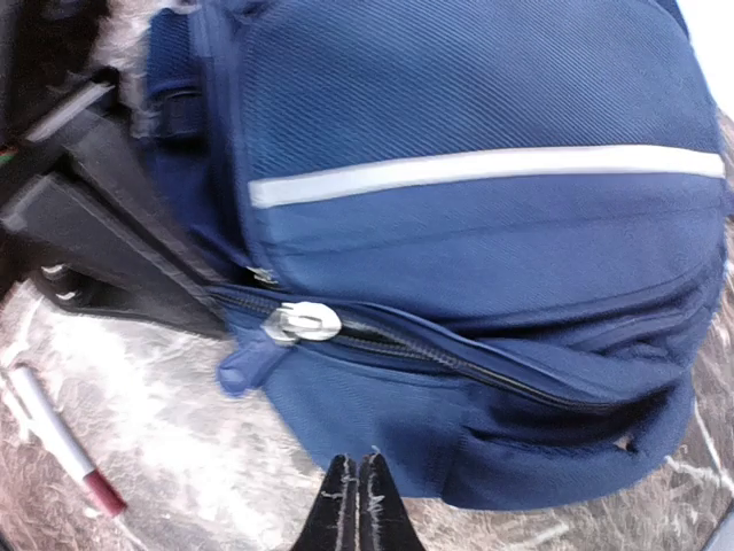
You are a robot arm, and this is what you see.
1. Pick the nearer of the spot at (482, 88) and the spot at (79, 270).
the spot at (79, 270)
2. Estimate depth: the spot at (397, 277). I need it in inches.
5 inches
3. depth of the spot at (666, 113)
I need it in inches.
5 inches
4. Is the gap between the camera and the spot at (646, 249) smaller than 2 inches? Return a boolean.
false
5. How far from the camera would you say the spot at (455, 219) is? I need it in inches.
5 inches
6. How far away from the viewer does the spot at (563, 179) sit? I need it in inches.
5 inches
